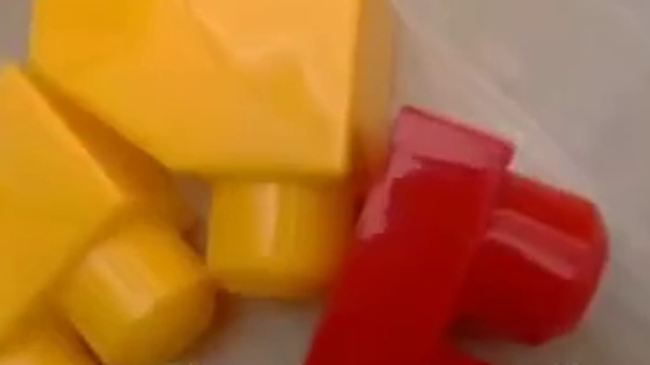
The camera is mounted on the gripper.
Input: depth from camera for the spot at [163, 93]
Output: Approximately 0.136 m.
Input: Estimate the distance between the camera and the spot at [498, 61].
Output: Approximately 0.152 m.
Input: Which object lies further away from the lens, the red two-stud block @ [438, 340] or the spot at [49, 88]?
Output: The spot at [49, 88].
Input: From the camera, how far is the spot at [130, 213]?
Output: Approximately 0.138 m.
